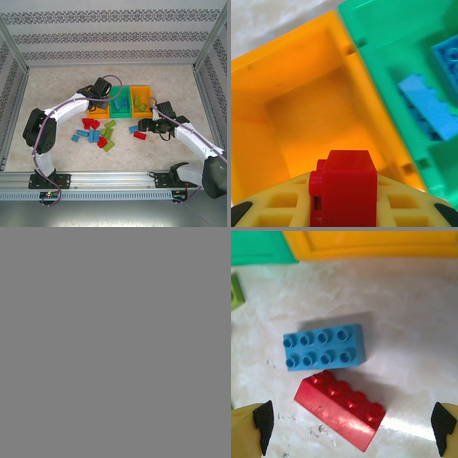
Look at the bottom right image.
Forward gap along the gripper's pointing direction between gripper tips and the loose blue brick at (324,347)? 68 millimeters
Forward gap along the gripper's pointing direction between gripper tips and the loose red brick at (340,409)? 36 millimeters
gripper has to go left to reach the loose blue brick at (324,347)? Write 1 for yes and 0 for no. 1
